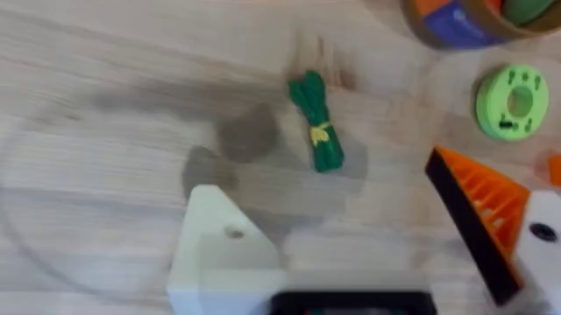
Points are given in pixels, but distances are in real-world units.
Q1. I'd like to know the distance between the spot at (398,215) and the spot at (338,162). No need to be exact.
A1. 0.11 m.

Q2. ok so the spot at (50,26) and the spot at (283,17), which one is further away from the camera in this shot
A2. The spot at (283,17).

Q3. What's the distance to the spot at (420,210) from the camera position? No need to be exact.
A3. 0.36 m.

Q4. What distance separates the spot at (501,41) from the camera? No need to be exact.
A4. 0.31 m.

Q5. Estimate how far from the lens the spot at (338,162) is. No need to be exact.
A5. 0.31 m.

Q6. How much distance separates the camera from the spot at (295,243)? No need to be exact.
A6. 0.33 m.

Q7. Range to the spot at (398,215)? No need to be exact.
A7. 0.36 m.

